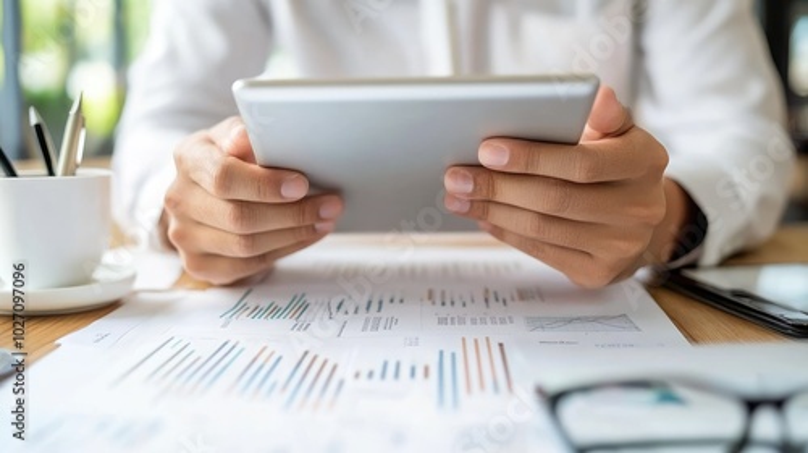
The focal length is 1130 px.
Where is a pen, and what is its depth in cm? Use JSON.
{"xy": [71, 141], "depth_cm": 80.1}
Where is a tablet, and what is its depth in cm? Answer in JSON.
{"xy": [401, 136], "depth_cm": 73.9}
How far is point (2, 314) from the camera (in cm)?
78.4
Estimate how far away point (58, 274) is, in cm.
79.1
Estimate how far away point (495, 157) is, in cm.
73.7
